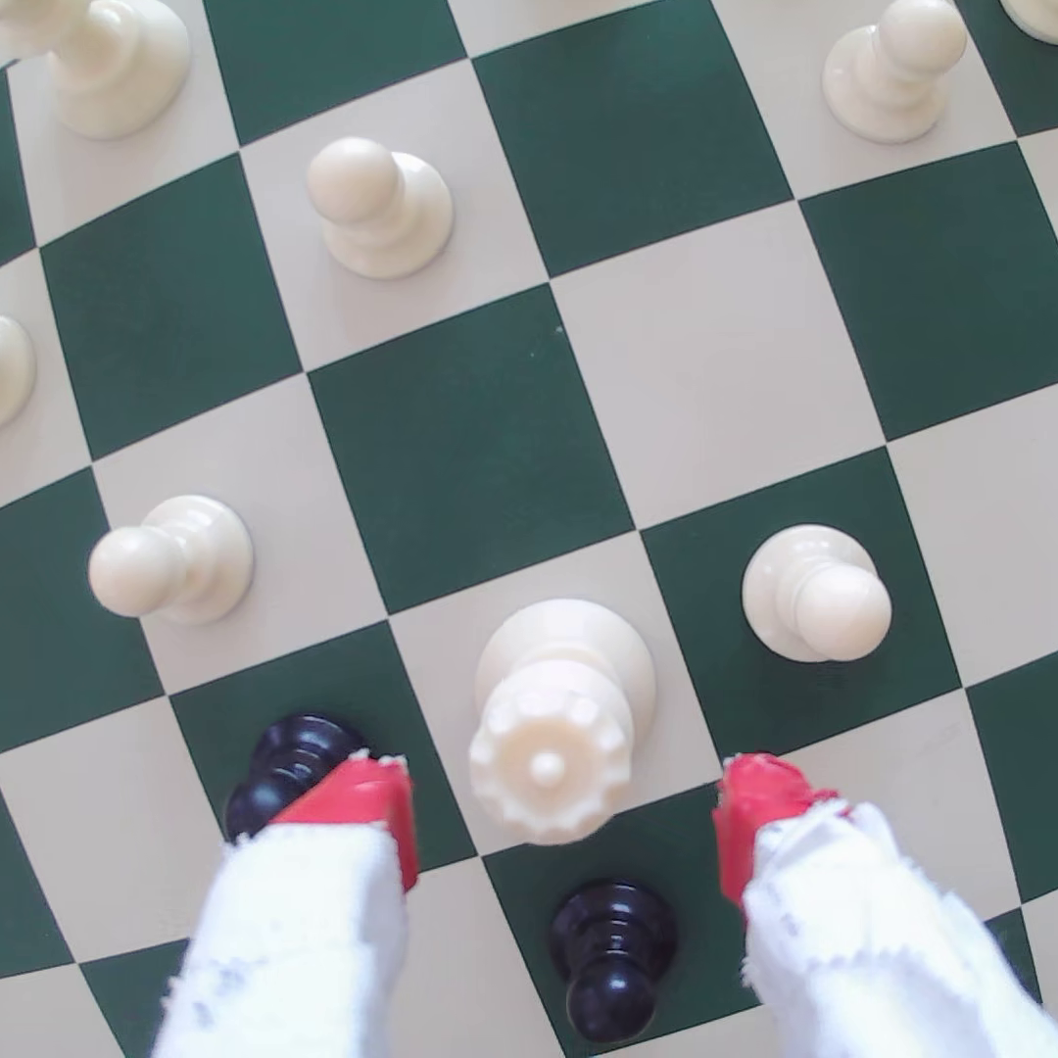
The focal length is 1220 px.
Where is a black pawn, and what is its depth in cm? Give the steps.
Pixel: (614, 924)
Edge pixels: (553, 962), (670, 962)
Apparent size = 670 − 553 = 117 px
Physical size ≈ 1.7 cm
Depth = focal length × physical size ÷ apparent size = 1220 × 1.7 ÷ 117 = 17.7 cm
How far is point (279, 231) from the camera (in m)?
0.168
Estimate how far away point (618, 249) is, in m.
0.168
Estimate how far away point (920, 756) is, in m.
0.171
